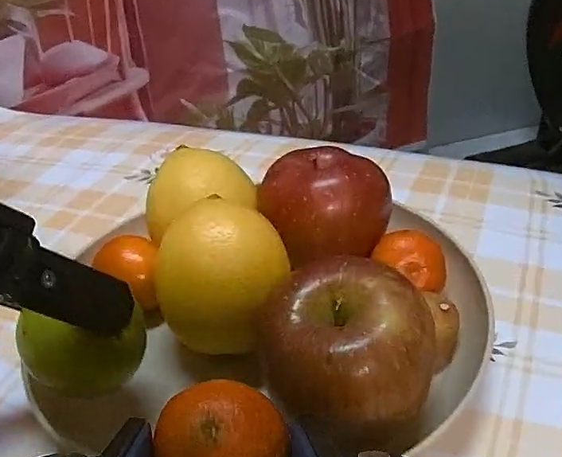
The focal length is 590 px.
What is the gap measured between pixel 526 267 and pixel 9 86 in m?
0.607

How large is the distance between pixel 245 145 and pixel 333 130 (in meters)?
0.523

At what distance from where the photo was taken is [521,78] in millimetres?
1434

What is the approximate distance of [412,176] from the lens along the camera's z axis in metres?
0.379

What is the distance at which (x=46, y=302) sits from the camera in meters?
0.158

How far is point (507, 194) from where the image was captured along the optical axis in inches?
13.92

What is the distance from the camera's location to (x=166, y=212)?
0.893 ft

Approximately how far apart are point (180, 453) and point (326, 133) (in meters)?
0.839

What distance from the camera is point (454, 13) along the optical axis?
4.217 ft

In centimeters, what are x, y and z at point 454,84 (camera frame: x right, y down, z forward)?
(42.3, -35.3, 137.8)

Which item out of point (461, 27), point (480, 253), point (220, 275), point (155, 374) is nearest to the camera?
point (220, 275)

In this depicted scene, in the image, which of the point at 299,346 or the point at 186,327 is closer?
the point at 299,346

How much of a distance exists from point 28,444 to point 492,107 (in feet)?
4.806

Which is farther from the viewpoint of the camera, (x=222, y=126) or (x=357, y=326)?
(x=222, y=126)

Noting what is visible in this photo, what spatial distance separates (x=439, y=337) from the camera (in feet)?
0.709

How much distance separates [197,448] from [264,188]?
15.9 cm

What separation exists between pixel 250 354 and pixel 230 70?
631 mm

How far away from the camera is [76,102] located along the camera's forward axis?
71.0cm

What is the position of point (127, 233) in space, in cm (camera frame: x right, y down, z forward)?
(-7.9, 0.2, 30.2)

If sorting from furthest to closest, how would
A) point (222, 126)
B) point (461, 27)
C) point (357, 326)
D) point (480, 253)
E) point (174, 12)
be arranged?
1. point (461, 27)
2. point (222, 126)
3. point (174, 12)
4. point (480, 253)
5. point (357, 326)

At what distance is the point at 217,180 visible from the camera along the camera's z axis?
27.5 cm

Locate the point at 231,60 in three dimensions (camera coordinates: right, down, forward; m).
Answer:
(-0.066, -0.235, 0.805)
